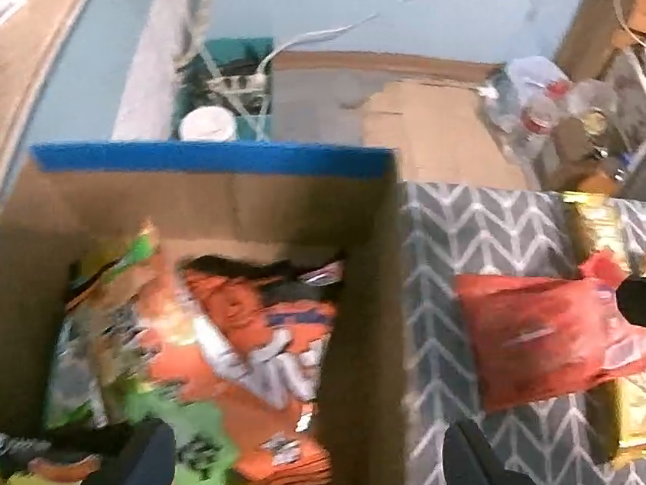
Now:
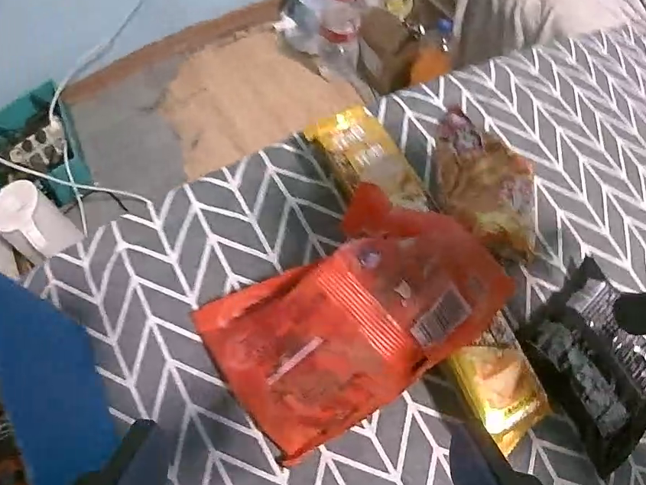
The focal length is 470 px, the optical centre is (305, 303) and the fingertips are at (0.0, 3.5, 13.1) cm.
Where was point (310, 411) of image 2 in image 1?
[523, 376]
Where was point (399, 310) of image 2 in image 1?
[605, 334]
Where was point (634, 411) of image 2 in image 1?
out of view
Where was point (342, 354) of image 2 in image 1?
[565, 345]
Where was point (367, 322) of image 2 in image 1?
[588, 331]
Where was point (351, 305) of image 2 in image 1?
[583, 316]
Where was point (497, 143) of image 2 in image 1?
out of view
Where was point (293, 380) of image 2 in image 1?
[523, 349]
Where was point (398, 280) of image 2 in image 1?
[614, 314]
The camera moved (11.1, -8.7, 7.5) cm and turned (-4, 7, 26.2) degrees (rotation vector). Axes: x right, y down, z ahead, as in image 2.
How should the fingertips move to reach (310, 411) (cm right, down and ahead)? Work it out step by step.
Same point in image 1: (523, 376)
Lens distortion: significant, but it mostly cancels in the depth
With the camera's turn undone = (523, 376) rotated by (4, -7, -26.2) degrees = (460, 255)
Parallax in y = 255 − 411 = -156 px
Pixels from centre = 255 − 303 = -48 px
Depth = (focal length × move down − pixels from centre × move ahead) / parallax = (470 × (-8.7) − (-48) × 7.5) / (-156) = (-4089 − (-360)) / (-156) = -3729 / (-156) = 23.9 cm
Right of the camera = (x − centre x) × depth / focal length = (310 − 305) × 23.9 / 470 = 0.3 cm
Down from the camera = (y − centre y) × depth / focal length = (411 − 303) × 23.9 / 470 = 5.5 cm
Offset = (right, down, depth) − fingertips = (0.3, 5.5, 23.9) − (0.0, 3.5, 13.1) = (0.3, 2.0, 10.8) cm
Would closing now pinch that exact spot? no
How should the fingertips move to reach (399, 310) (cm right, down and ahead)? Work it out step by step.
Same point in image 1: (605, 334)
Lens distortion: too large to triangulate
Depth ≈ 21.8 cm
Right of the camera = (x − centre x) × depth / focal length = (399 − 305) × 21.8 / 470 = 4.4 cm
Down from the camera = (y − centre y) × depth / focal length = (310 − 303) × 21.8 / 470 = 0.3 cm
Offset = (right, down, depth) − fingertips = (4.4, 0.3, 21.8) − (0.0, 3.5, 13.1) = (4.4, -3.2, 8.7) cm
Would closing now pinch that exact spot? no
